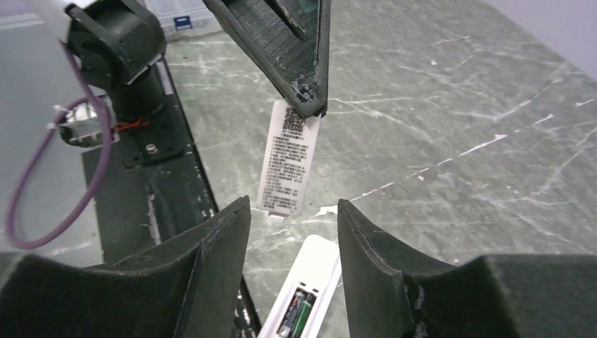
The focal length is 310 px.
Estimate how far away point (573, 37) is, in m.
0.576
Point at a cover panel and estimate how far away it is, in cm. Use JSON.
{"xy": [285, 158], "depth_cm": 15.1}
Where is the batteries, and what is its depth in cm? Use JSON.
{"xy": [296, 315], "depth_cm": 28.3}
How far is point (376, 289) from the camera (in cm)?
6.5
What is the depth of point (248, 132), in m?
0.423
